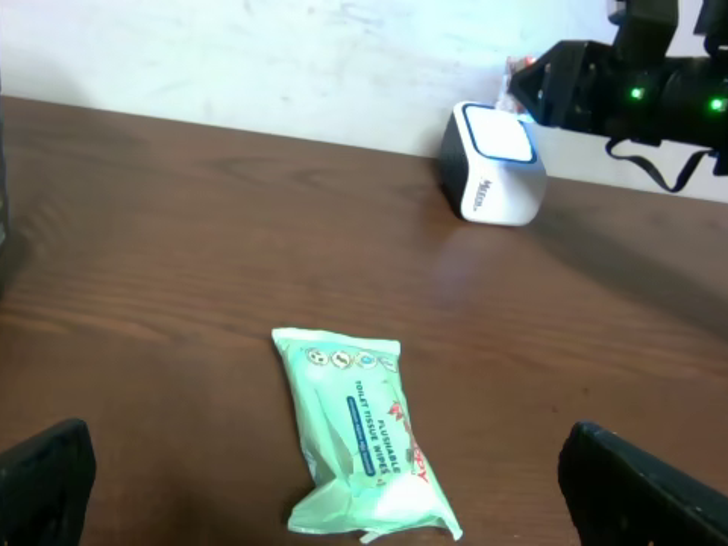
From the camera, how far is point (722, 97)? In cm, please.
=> 31.6 centimeters.
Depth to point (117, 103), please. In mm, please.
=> 543 millimeters.
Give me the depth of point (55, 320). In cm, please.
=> 29.4 centimeters.
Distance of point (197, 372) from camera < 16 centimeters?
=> No.
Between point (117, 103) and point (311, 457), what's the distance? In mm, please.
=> 484 millimeters.
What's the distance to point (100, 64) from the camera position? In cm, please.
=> 51.6 centimeters.
